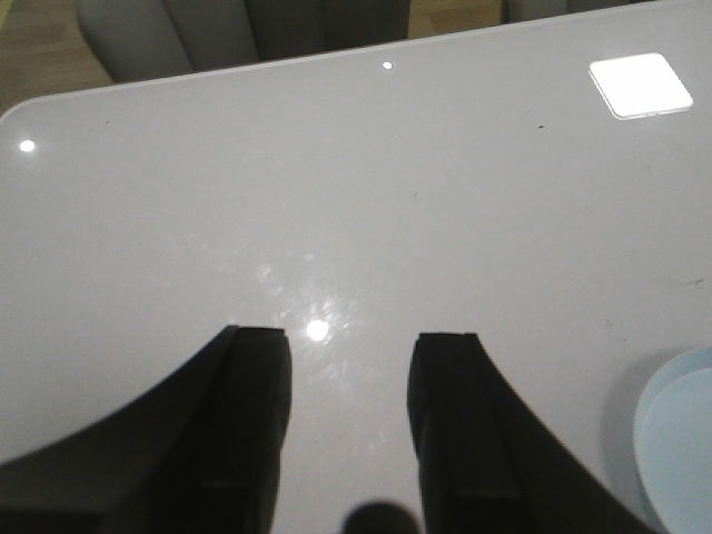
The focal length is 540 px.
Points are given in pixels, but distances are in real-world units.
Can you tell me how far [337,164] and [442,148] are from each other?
115 millimetres

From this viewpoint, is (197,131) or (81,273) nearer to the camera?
(81,273)

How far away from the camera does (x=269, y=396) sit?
0.094 meters

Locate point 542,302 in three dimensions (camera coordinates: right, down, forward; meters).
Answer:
(0.163, 0.053, 0.480)

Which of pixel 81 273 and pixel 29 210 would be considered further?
pixel 29 210

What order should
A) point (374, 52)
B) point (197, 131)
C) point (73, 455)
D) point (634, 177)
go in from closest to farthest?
point (73, 455) < point (634, 177) < point (197, 131) < point (374, 52)

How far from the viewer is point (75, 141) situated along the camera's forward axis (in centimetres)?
64.2

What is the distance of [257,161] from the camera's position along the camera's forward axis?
60.4 centimetres

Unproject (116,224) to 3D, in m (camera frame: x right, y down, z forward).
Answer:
(-0.249, -0.019, 0.567)

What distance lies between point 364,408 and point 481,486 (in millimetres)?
379

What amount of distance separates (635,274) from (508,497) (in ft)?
1.564

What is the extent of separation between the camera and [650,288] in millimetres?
480

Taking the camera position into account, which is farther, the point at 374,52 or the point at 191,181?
the point at 374,52

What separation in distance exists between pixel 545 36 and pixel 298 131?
33.8cm

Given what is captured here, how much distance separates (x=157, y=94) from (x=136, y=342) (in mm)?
338

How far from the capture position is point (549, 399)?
0.431 metres

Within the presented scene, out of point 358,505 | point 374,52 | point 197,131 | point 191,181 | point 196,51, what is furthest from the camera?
point 196,51

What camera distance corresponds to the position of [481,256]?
512 millimetres

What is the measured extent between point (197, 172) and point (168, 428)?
55.3cm

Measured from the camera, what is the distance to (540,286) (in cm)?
48.9

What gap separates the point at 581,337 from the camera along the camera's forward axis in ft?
1.504

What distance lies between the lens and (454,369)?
101 mm

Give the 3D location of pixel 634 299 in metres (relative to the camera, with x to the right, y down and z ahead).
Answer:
(0.240, 0.050, 0.475)
